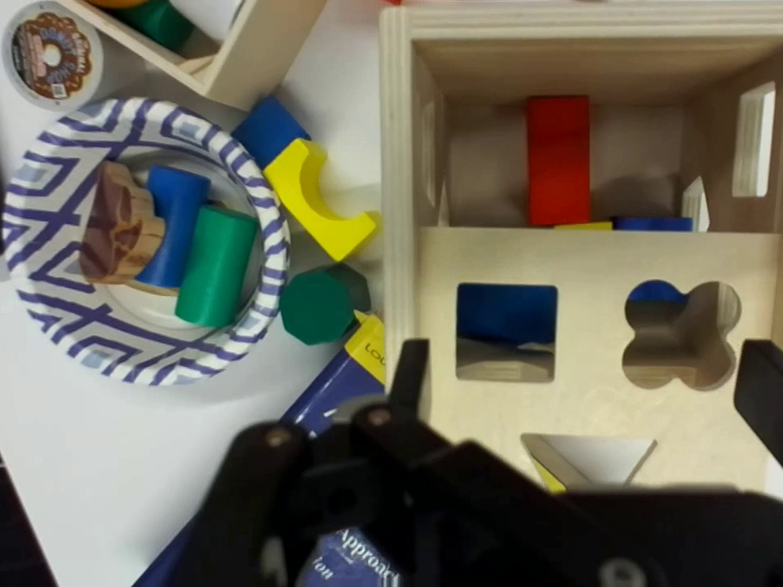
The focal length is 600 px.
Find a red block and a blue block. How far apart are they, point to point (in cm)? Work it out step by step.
Red block: at (559, 115), depth ≈ 27.2 cm
Blue block: at (269, 129), depth ≈ 30.1 cm
Difference across the image ≈ 14.2 cm
Depth difference = 30.1 - 27.2 = 2.9 cm
Total distance = √(difference across the image² + depth difference²) = √(14.2² + 2.9²) = 14.5 cm
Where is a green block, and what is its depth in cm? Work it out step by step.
Position in the image: (327, 292)
Edges: (317, 269), (334, 340)
Apparent span = √((334 - 317)² + (340 - 269)²) = 73 px
Physical span ≈ 3.6 cm
Depth = focal length · physical span / apparent span = 600 · 3.6 / 73 = 29.6 cm
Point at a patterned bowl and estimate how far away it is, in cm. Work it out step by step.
Position in the image: (109, 323)
Edges: (17, 170), (274, 315)
Apparent span = √((274 - 17)² + (315 - 170)²) = 295 px
Physical span ≈ 14.8 cm
Depth = focal length · physical span / apparent span = 600 · 14.8 / 295 = 30.1 cm
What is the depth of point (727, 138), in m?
0.241
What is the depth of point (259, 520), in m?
0.088
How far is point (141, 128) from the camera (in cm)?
30.0
